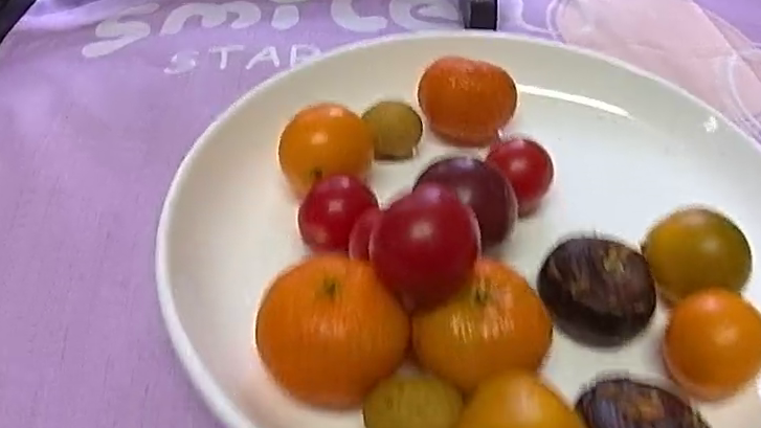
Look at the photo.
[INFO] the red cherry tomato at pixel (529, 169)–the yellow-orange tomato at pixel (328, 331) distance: 0.113 m.
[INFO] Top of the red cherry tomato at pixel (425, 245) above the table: 0.060 m.
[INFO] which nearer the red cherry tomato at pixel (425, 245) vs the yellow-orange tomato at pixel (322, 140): The red cherry tomato.
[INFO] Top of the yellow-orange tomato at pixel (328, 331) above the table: 0.042 m.
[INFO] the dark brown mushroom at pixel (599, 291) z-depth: 0.202 m.
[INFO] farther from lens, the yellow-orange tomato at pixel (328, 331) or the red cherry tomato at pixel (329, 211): The red cherry tomato.
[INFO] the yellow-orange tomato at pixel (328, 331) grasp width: 0.041 m.
